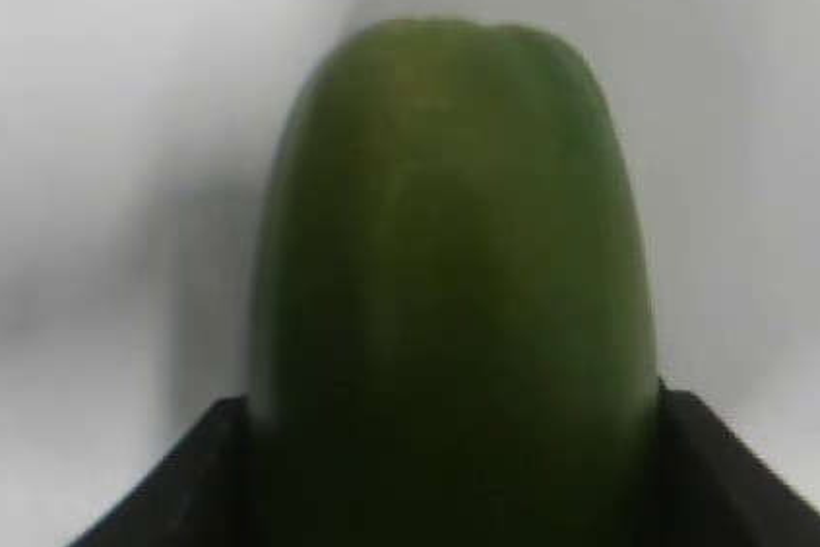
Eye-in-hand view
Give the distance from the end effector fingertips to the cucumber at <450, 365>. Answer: approximately 3.4 centimeters
